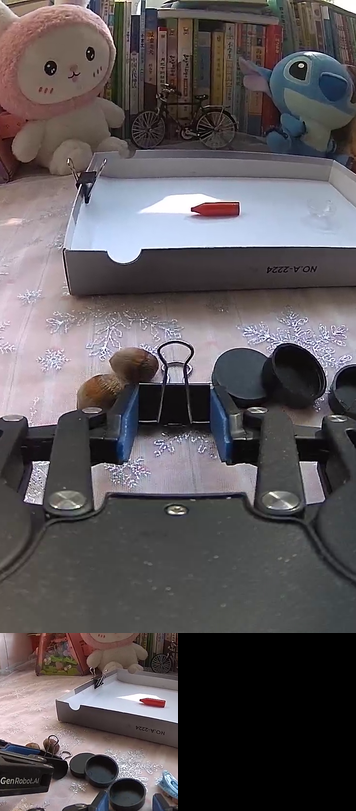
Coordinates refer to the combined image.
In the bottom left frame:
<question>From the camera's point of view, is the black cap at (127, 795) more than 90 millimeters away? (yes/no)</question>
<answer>yes</answer>
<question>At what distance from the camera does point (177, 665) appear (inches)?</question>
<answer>approximately 22 inches</answer>
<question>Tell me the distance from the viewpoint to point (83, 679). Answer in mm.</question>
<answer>approximately 512 millimeters</answer>
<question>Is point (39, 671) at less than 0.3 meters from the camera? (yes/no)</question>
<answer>no</answer>
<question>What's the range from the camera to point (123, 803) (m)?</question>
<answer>approximately 0.16 meters</answer>
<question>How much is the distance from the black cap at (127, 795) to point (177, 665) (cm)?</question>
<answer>approximately 52 centimeters</answer>
